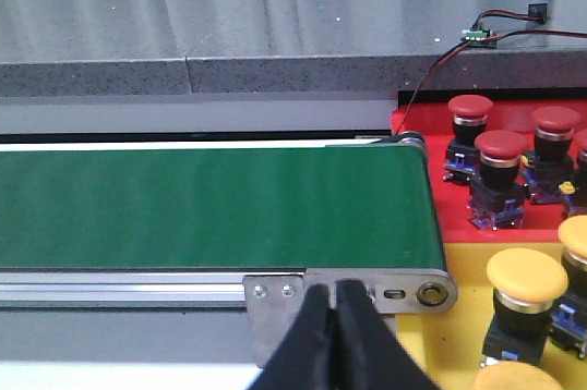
From the camera's point of view, which is nearer: the yellow tray at x=444, y=342 or the red button at x=498, y=144? Reply in plain English. In the depth comparison of the yellow tray at x=444, y=342 and the red button at x=498, y=144, the closer one is the yellow tray.
Is the red button at x=498, y=144's width under 2 centimetres? No
